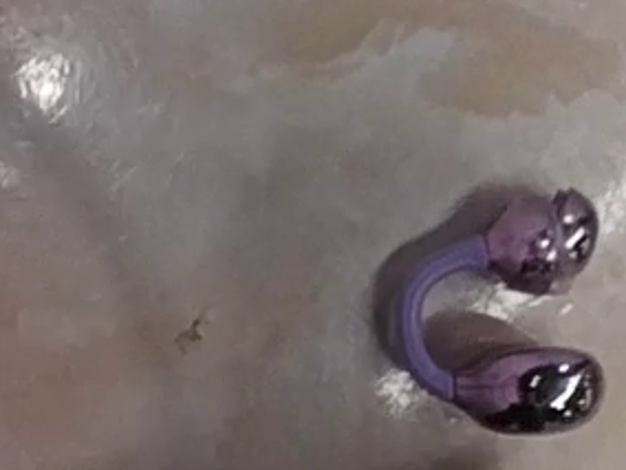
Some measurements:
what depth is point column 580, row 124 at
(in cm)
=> Maybe 10.2 centimeters.
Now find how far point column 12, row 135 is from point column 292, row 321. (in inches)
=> Around 1.6 inches.
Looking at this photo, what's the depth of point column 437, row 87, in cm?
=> About 9.9 centimeters from the camera.
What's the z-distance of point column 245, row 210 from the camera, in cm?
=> 9.6 centimeters or so.
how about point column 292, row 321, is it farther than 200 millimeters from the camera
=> No
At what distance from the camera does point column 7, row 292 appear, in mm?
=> Depth: 92 millimeters.
